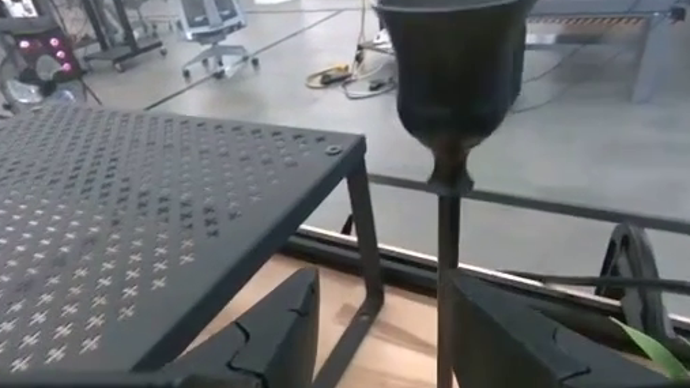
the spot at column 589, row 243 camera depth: 1.54 m.
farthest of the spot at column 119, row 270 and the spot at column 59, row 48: The spot at column 59, row 48.
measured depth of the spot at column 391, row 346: 0.31 m.
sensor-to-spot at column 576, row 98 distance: 2.56 m.
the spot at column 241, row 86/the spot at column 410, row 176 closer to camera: The spot at column 410, row 176.
